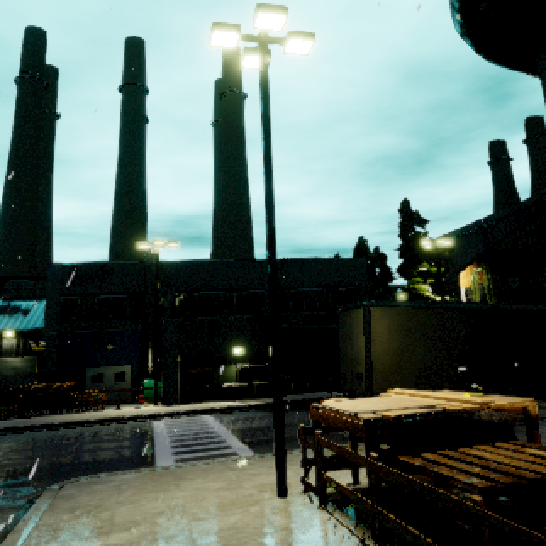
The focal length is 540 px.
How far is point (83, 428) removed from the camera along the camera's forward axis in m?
28.4

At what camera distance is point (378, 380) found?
16.8 meters

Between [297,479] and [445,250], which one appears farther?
[445,250]

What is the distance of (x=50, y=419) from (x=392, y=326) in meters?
21.7

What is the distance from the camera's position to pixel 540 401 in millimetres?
30606

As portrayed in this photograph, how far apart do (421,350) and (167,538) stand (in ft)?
33.8

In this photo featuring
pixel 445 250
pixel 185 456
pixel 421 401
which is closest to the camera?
pixel 421 401

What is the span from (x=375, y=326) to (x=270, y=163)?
7322mm

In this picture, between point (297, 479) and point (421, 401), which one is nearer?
point (421, 401)

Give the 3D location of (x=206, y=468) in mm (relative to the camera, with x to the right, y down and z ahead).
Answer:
(-1559, 4658, 14325)

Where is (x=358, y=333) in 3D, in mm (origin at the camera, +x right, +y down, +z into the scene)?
(2773, 1815, 17505)

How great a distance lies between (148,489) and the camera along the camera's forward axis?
12.7m

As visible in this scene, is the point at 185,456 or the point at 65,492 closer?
the point at 65,492

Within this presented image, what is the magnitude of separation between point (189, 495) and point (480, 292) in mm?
30064

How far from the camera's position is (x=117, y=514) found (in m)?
10.8

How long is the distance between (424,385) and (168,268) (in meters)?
29.4

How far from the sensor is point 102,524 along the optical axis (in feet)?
33.6

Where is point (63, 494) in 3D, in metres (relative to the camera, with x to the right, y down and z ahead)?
(-4.41, 4.60, 12.88)

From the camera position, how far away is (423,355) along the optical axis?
17.2 metres

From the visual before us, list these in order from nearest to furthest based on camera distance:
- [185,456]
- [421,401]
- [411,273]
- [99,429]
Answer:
[421,401], [185,456], [99,429], [411,273]

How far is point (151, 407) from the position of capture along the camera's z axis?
33992mm

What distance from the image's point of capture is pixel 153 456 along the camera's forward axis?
60.4 ft

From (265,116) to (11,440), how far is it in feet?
67.9
